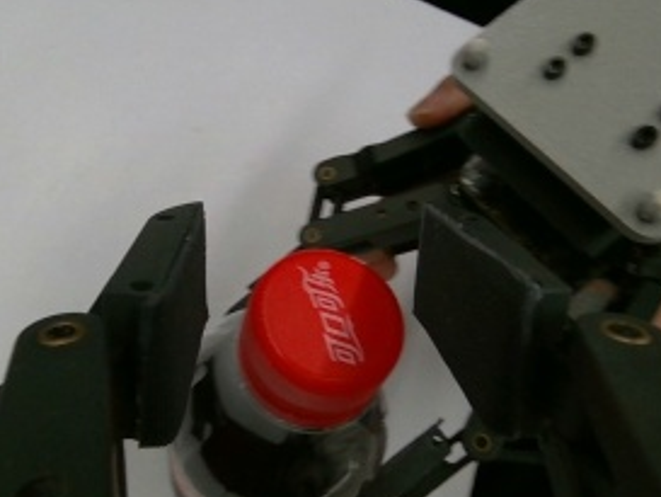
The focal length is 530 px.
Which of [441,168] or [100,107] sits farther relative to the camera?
[100,107]

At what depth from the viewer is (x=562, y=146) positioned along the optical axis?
0.123 m

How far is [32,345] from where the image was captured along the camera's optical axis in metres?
0.066

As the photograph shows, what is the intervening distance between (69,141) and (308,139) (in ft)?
0.490

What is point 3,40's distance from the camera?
31.4 cm

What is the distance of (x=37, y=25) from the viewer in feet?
1.077

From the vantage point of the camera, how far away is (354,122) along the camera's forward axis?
36.7 centimetres

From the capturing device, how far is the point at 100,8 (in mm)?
351

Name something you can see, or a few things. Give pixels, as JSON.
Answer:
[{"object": "red cap", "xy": [320, 335]}]

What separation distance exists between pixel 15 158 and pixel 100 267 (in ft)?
0.276

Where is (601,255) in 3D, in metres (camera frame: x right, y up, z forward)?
(0.074, -0.002, 0.152)

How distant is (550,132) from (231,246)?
0.203 metres

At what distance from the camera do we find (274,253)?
30.1cm

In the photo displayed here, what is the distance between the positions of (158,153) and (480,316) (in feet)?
0.859

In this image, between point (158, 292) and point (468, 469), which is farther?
point (468, 469)

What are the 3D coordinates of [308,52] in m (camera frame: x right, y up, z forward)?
(-0.017, 0.146, 0.390)

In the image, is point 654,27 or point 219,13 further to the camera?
point 219,13

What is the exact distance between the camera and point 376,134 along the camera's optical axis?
1.207 feet
